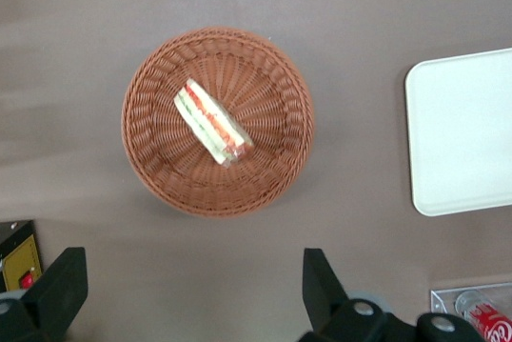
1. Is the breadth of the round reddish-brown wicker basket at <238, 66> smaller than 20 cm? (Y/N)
N
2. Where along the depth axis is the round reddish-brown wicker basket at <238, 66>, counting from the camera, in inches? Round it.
23 in
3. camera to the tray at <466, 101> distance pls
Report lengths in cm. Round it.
60 cm
